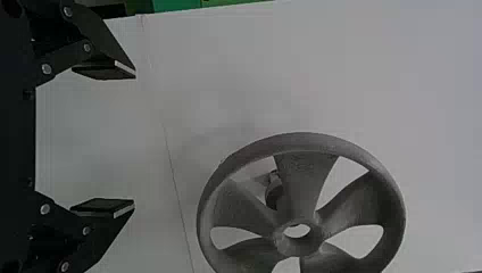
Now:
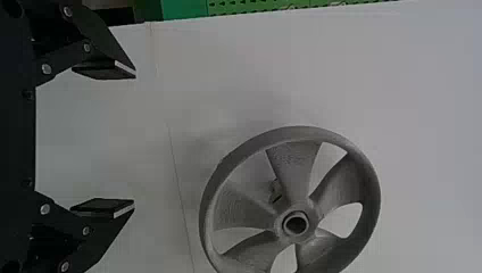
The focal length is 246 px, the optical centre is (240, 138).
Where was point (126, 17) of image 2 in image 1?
[119, 14]
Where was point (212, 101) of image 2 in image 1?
[207, 96]
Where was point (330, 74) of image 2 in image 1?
[327, 66]
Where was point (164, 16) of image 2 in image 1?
[155, 8]
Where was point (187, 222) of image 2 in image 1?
[183, 220]
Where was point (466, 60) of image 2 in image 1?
[464, 51]
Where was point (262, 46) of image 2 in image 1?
[257, 38]
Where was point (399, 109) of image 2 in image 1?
[397, 102]
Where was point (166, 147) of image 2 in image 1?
[161, 144]
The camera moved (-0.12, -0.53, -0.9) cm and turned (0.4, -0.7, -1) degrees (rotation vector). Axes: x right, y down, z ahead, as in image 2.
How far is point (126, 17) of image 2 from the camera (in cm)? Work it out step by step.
Match in image 1: (119, 14)
Lens distortion: small
Without the rotation = (119, 14) rotated by (-0.4, 0.7, 1) degrees = (125, 15)
Disparity in y = 15 − 17 = -2 px, too small to triangulate
Depth ≈ 121.7 cm
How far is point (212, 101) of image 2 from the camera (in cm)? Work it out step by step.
Match in image 1: (207, 96)
Lens distortion: small
Without the rotation = (207, 96) rotated by (-0.4, 0.7, 1) degrees = (211, 97)
Disparity in y = 97 − 101 = -4 px, too small to triangulate
Depth ≈ 42.7 cm
